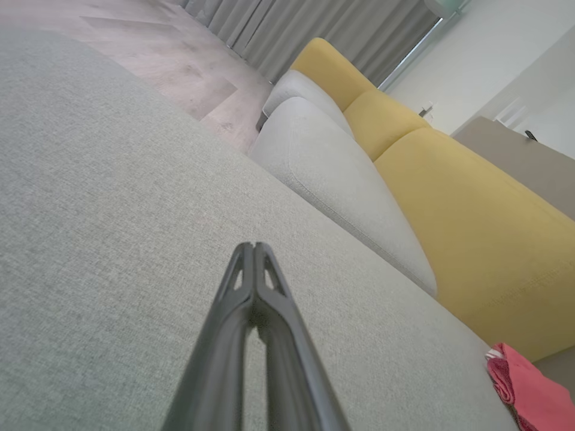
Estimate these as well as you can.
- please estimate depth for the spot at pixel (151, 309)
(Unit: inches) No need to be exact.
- 6 inches
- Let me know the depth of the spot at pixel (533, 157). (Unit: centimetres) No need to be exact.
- 131 centimetres
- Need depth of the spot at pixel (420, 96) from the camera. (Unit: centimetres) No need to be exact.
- 246 centimetres
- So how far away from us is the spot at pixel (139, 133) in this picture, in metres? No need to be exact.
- 0.27 metres
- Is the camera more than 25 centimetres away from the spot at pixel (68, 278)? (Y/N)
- N
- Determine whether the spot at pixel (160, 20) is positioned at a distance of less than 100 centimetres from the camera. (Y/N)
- N
